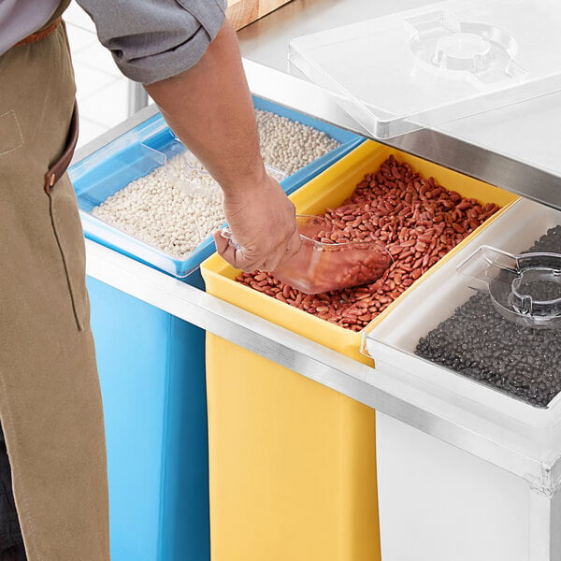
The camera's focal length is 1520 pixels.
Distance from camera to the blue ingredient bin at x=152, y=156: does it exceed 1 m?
Yes
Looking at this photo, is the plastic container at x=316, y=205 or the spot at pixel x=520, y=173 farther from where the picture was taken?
The plastic container at x=316, y=205
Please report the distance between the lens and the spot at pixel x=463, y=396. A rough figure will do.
2.0 m
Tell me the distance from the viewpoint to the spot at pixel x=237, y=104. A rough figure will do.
1.8 m
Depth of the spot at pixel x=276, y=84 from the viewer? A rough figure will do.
2.1 m
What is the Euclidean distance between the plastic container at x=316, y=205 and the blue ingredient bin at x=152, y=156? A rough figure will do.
0.3 m
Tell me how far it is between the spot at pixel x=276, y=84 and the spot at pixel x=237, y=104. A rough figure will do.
0.3 m
